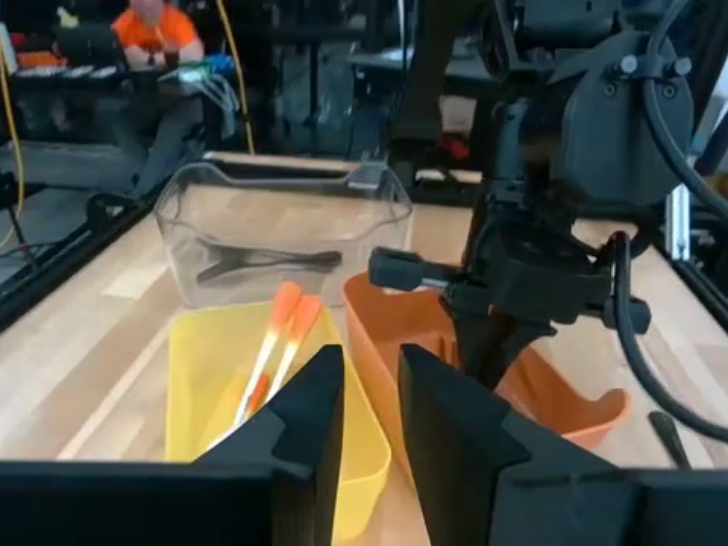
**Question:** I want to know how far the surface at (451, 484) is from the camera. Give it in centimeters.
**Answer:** 7.4 centimetres

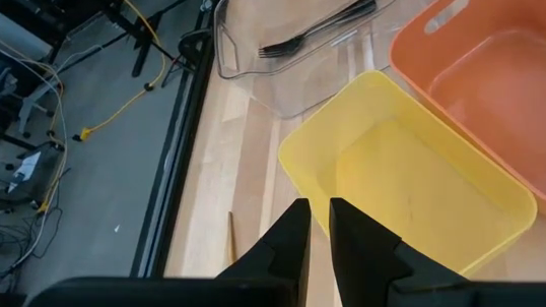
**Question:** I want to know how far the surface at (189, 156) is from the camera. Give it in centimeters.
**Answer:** 51.1 centimetres

